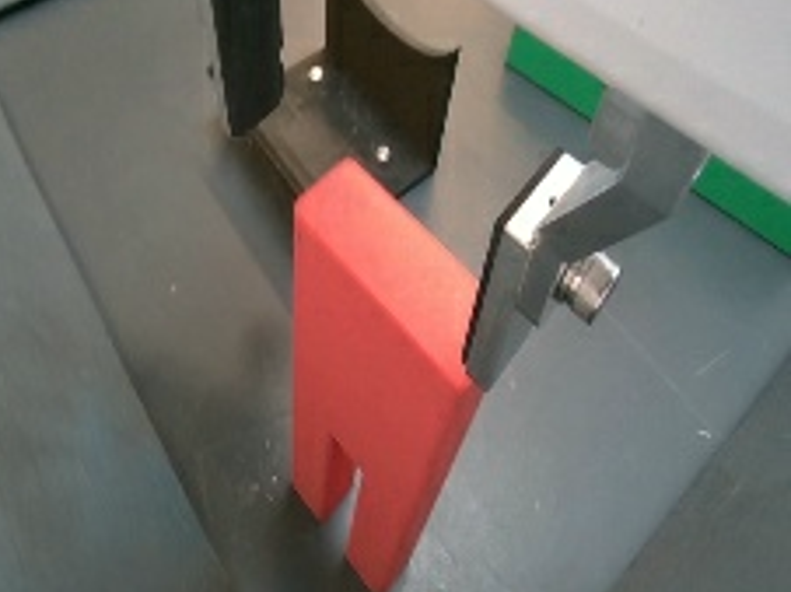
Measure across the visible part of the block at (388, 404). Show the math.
Physical size ≈ 14.4 cm
Edge pixels: (388, 194), (388, 590)
Size in pixels = 590 - 194 = 396 px
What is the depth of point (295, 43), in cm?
43.2
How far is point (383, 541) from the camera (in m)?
0.222
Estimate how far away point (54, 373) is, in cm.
25.7
